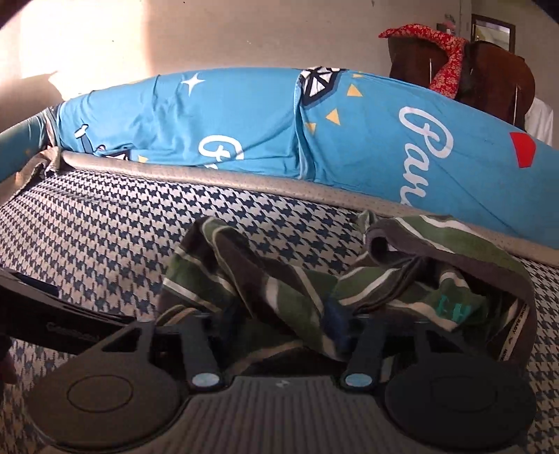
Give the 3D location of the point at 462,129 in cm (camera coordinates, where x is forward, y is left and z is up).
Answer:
(26.4, -24.1, 15.1)

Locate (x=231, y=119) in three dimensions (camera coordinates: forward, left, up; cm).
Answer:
(34.9, 7.4, 18.0)

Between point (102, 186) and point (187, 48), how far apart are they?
663 mm

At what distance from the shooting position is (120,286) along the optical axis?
0.22 metres

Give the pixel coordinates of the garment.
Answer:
[266,279]

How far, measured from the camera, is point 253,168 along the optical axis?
0.37m

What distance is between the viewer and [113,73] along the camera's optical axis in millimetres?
591

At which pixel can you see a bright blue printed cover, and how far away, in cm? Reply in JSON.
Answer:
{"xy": [245, 119], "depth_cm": 34.3}

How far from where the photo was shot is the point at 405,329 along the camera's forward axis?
0.08m

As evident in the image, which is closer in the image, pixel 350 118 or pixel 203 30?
pixel 350 118

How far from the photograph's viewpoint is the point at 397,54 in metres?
0.96

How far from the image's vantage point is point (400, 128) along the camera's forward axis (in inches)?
11.42

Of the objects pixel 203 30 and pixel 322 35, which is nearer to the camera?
pixel 203 30

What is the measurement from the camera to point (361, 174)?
326 millimetres

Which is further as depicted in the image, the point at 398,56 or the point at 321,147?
the point at 398,56

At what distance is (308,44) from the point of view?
88.9 centimetres

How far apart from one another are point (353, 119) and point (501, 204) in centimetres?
24.8

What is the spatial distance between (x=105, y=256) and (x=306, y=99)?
1.045 ft

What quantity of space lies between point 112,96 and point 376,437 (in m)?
0.61

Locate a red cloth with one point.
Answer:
[451, 45]
